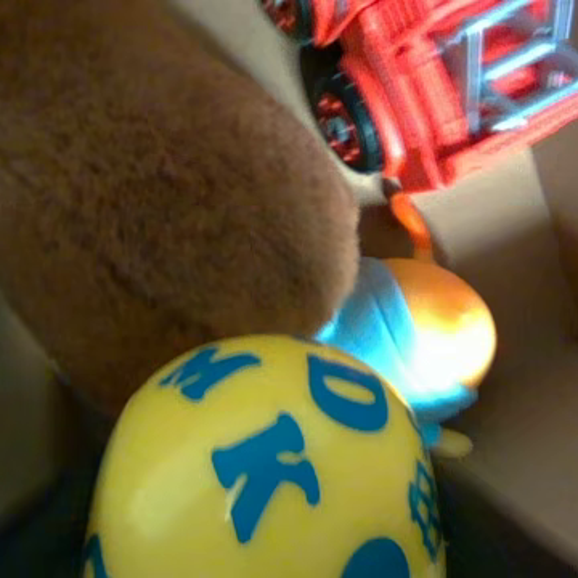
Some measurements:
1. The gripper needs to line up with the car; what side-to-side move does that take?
Right 48 millimetres.
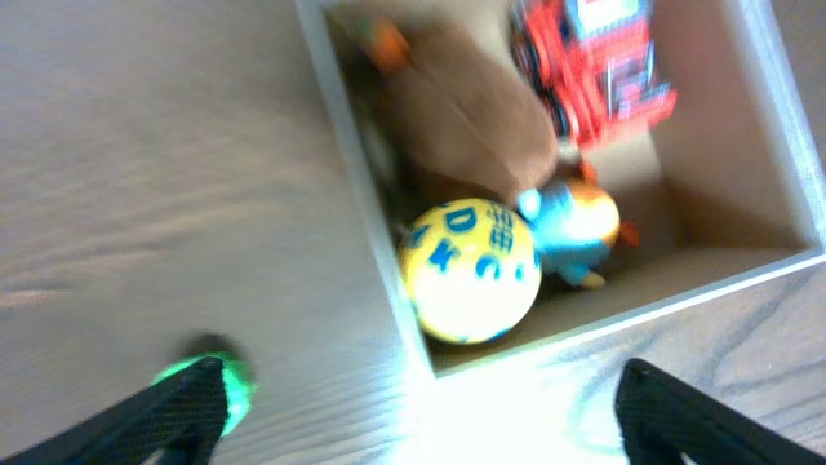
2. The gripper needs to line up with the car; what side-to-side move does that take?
Right 86 millimetres.
